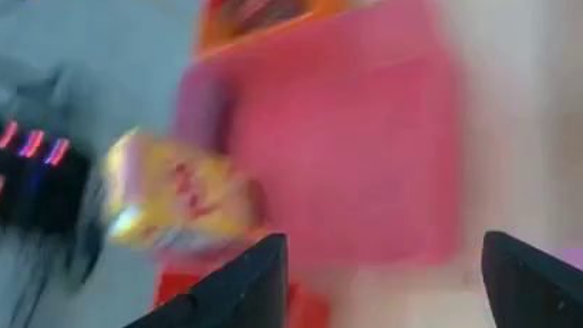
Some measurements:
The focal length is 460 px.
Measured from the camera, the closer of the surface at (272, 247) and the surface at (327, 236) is the surface at (272, 247).
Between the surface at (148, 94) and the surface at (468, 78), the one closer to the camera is the surface at (468, 78).
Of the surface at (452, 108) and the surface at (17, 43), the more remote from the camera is the surface at (17, 43).
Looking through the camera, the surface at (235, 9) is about 17 inches away.
